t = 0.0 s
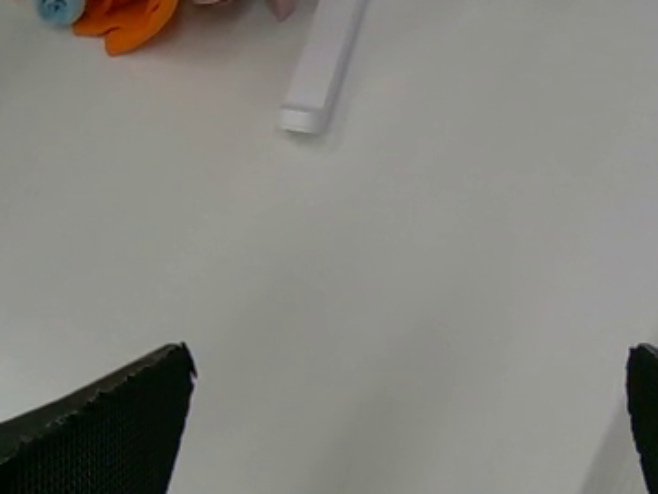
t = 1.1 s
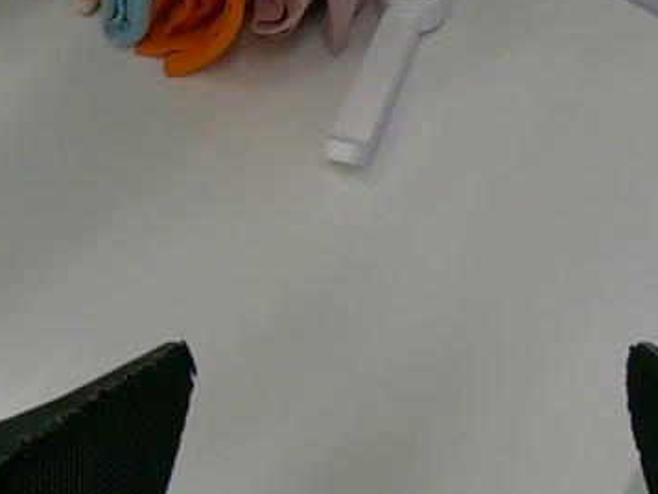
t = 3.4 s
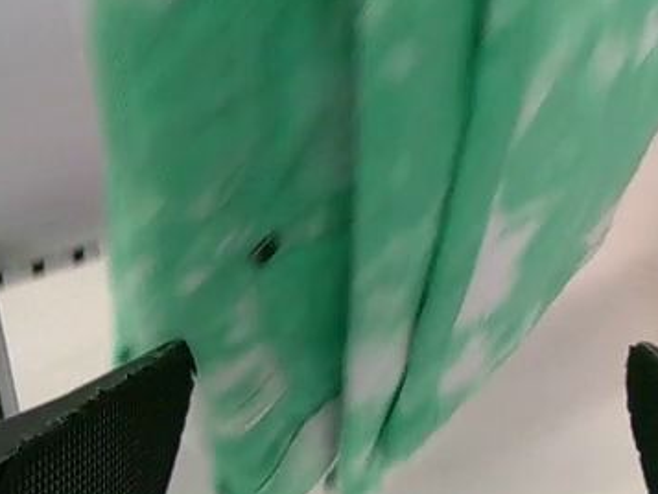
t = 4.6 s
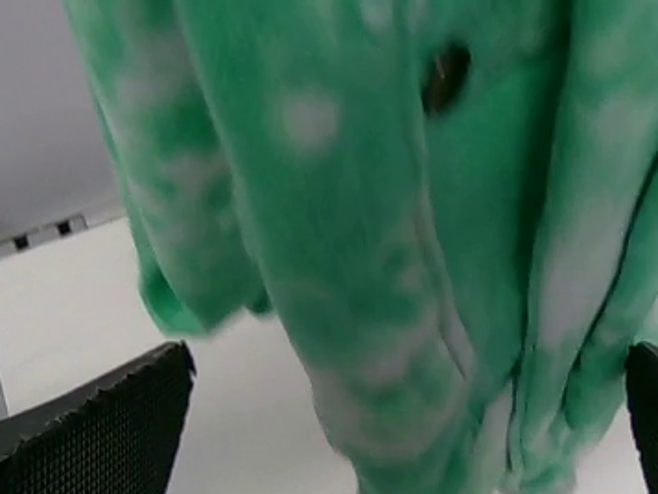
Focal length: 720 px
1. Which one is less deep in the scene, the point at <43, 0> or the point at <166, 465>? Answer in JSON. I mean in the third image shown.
{"answer": "point at <166, 465>"}
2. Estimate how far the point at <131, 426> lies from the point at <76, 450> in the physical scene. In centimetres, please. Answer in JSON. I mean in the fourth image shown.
{"answer_cm": 2.0}
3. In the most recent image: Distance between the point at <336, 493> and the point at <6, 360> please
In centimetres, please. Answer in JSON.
{"answer_cm": 21.9}
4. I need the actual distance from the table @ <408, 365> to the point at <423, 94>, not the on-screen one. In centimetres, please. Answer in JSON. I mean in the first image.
{"answer_cm": 21.5}
